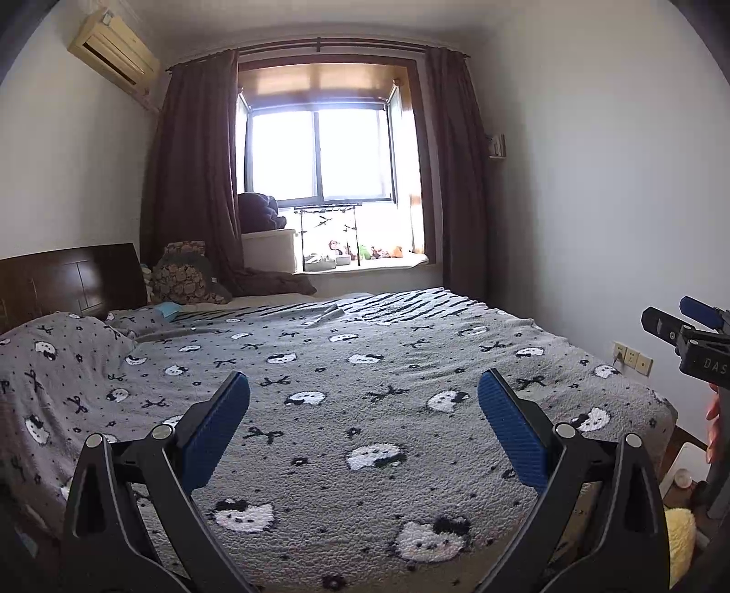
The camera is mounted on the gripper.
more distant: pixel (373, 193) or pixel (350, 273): pixel (373, 193)
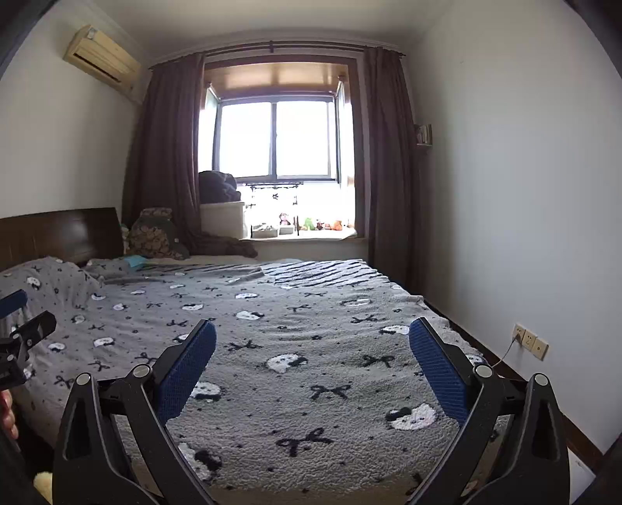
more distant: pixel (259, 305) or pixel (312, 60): pixel (312, 60)
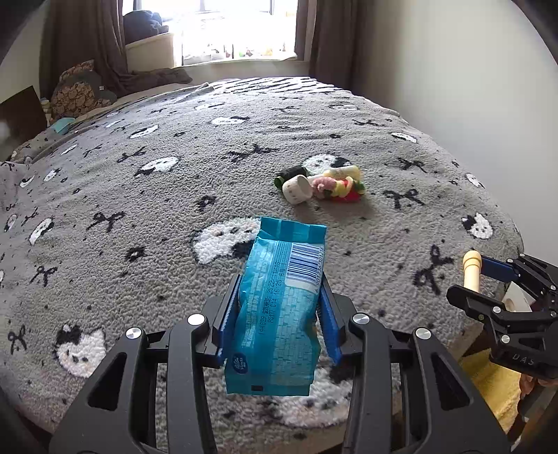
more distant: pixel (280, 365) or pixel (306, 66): pixel (306, 66)
